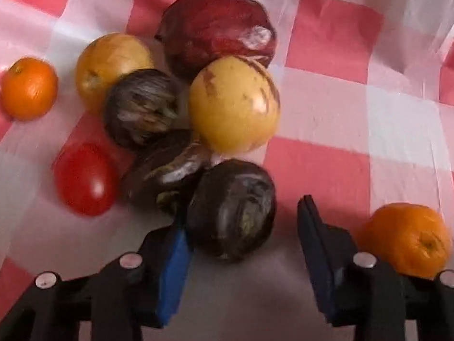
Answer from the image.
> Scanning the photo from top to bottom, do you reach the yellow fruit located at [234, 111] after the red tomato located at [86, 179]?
No.
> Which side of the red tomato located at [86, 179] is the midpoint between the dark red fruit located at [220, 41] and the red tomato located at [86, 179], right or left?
Right.
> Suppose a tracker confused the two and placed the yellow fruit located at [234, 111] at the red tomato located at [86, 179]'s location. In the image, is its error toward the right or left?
Left.
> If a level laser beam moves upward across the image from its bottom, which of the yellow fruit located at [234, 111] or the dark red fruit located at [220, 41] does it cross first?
The yellow fruit.
